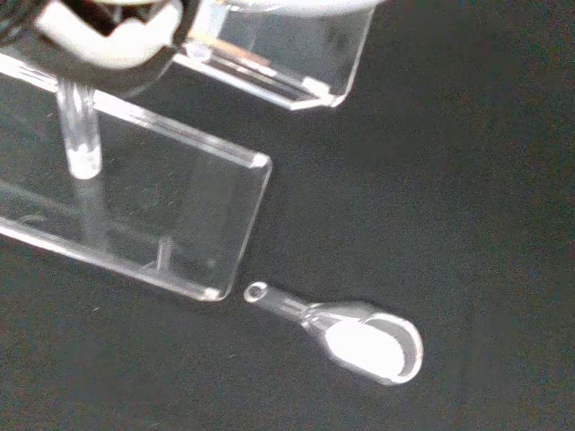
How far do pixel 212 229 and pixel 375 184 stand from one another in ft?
0.378

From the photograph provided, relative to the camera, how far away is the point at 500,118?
418 mm

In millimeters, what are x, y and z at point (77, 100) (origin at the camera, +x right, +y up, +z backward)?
(-102, 56, -266)

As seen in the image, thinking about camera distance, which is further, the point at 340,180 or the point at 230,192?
the point at 340,180

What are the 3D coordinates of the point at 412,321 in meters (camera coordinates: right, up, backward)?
(0.075, -0.064, -0.335)

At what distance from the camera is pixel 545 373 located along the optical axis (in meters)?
0.349

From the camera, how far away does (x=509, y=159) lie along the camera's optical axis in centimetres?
40.6

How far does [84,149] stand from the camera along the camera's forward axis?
302 mm

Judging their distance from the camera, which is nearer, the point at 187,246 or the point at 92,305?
the point at 92,305

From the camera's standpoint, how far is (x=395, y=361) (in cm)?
31.5

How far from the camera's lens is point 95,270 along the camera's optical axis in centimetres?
29.4

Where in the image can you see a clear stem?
(78, 134)

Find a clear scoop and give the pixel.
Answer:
[358,335]

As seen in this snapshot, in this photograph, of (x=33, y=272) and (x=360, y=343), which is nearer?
(x=33, y=272)

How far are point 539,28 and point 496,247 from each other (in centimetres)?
21.6

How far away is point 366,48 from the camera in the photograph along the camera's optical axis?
0.407 m

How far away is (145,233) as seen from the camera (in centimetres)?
30.8

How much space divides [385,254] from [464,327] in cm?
6.6

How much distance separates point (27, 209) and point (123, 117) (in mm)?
78
